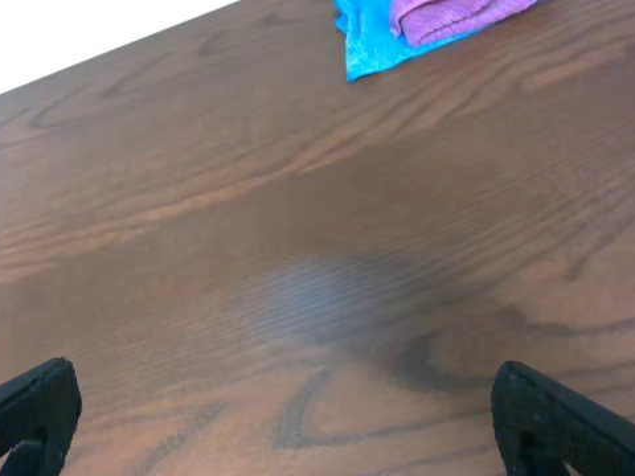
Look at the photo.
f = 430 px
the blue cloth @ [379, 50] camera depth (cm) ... 45.0
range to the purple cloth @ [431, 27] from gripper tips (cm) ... 44.5
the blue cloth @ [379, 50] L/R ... right
